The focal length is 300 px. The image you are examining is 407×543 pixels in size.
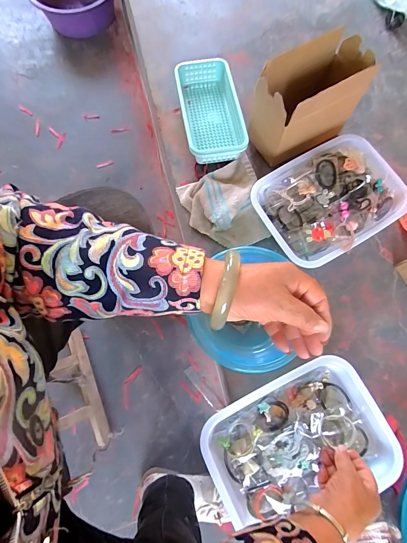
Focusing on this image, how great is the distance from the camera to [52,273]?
26.8cm

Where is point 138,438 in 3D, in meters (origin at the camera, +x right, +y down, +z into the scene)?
(-0.156, 0.397, 0.707)

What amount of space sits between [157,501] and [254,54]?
1.039 meters

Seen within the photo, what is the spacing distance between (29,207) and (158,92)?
2.015ft

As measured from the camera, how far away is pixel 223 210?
62.2 cm

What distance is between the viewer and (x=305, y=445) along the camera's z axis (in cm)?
49.1

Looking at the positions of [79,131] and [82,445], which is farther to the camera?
[79,131]

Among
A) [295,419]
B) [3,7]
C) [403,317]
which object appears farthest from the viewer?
[3,7]

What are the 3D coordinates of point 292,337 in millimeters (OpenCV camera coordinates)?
(91, 67, 304)

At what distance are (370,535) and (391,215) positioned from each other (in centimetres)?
53.8

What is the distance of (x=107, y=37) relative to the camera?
3.375ft

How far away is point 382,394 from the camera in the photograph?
0.570 meters

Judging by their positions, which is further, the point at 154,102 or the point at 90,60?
the point at 90,60

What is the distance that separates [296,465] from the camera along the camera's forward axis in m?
0.476

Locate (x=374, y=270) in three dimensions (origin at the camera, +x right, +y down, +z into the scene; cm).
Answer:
(36.1, -0.3, 62.9)

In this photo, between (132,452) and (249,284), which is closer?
(249,284)

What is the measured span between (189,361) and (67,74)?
3.291 ft

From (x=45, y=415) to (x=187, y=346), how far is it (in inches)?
20.91

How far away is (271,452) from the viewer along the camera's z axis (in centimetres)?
50.5

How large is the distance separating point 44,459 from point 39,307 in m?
0.126

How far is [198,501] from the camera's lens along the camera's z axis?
623 mm

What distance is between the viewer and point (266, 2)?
812 mm

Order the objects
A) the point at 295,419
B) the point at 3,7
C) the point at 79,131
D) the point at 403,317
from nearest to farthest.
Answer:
the point at 295,419
the point at 403,317
the point at 79,131
the point at 3,7
